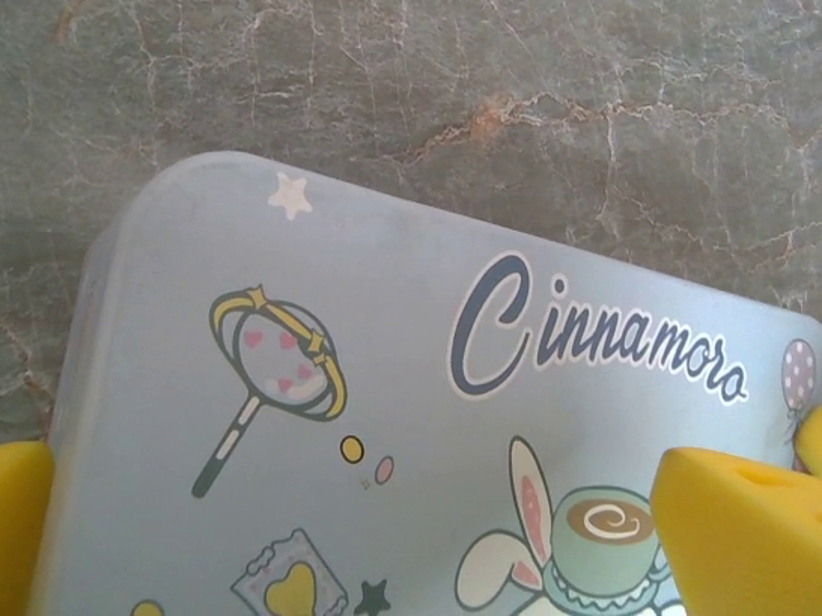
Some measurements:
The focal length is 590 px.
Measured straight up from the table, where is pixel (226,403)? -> Its height is 6.2 cm.
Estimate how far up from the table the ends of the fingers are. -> The drop is 6.4 cm.
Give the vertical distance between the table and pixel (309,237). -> It's 6.2 cm up.
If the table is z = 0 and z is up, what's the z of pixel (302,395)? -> It's 6.2 cm up.
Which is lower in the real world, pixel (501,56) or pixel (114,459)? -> Pixel (501,56) is lower.
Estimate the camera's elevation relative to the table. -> It's 14.6 cm up.
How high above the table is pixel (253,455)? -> It's 6.1 cm up.
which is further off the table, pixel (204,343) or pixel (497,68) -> It's pixel (204,343).
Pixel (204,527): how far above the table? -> It's 6.0 cm up.
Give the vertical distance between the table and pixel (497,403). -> It's 6.3 cm up.
